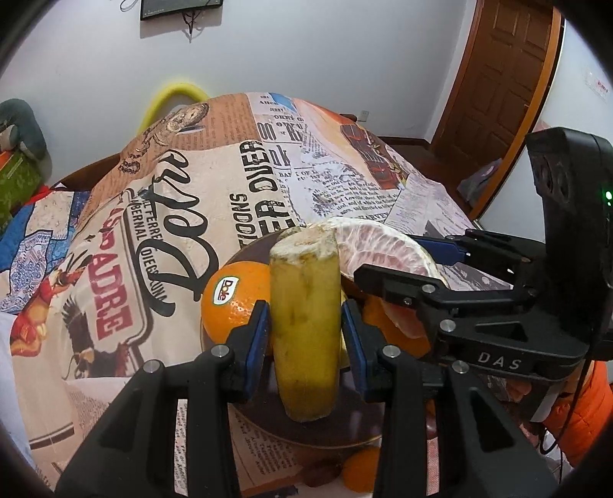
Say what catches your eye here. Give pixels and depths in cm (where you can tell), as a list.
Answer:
- dark brown plate (249, 253): 20.2 cm
- Dole sticker (225, 290): 13.1 cm
- newspaper-print cloth (215, 184): 29.6 cm
- wooden door (498, 77)
- small orange fruit (360, 469)

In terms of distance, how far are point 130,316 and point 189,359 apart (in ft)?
0.223

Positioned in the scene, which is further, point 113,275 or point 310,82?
point 310,82

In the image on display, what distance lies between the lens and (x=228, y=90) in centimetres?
102.4

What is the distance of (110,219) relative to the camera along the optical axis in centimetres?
24.4

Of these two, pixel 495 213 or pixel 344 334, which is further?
pixel 495 213

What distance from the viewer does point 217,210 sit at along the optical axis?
0.869 feet

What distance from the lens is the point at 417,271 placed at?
0.133 metres

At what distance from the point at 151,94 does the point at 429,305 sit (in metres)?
1.383

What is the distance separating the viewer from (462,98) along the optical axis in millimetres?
1395

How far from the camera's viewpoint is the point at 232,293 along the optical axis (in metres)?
0.130

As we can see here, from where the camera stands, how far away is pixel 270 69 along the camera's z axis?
102.3cm

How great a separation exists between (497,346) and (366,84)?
174.7 centimetres

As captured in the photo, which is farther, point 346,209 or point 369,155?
point 369,155

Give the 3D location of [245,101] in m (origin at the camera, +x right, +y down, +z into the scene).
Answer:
(-0.137, -0.320, 0.434)

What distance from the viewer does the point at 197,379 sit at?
60 mm

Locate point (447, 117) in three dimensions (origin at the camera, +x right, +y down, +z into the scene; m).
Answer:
(1.266, -1.173, 1.616)

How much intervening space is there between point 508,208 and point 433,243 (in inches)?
50.93
